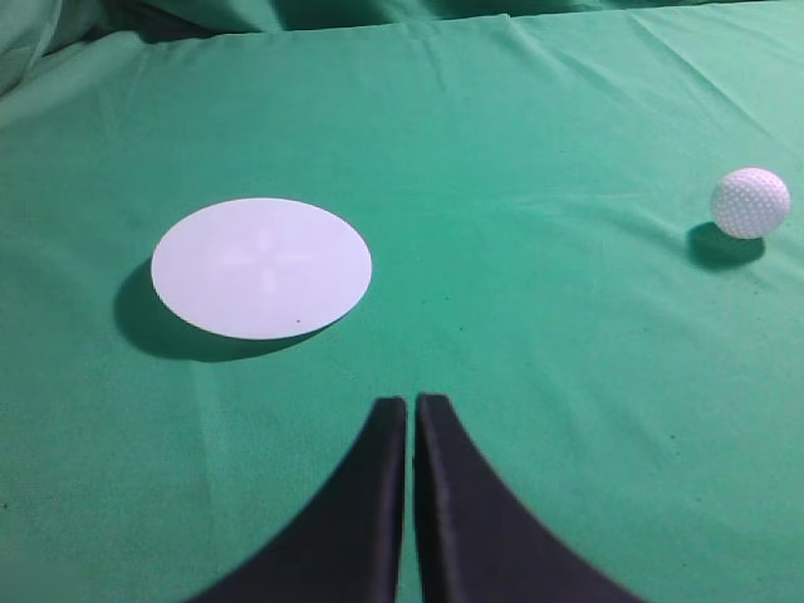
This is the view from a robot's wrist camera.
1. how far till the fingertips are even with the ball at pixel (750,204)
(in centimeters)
roughly 23 cm
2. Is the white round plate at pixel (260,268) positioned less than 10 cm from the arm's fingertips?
no
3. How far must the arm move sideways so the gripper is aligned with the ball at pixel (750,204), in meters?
0.18 m right
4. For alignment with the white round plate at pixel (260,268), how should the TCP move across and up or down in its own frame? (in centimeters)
8 cm left, 4 cm down
